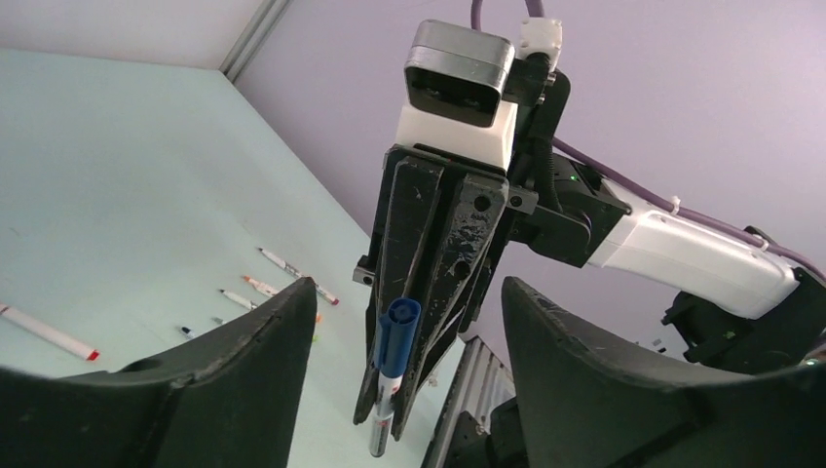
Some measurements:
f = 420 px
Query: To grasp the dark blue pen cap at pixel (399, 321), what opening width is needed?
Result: 1.3 centimeters
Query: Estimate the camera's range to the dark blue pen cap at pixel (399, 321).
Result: 14.9 centimeters
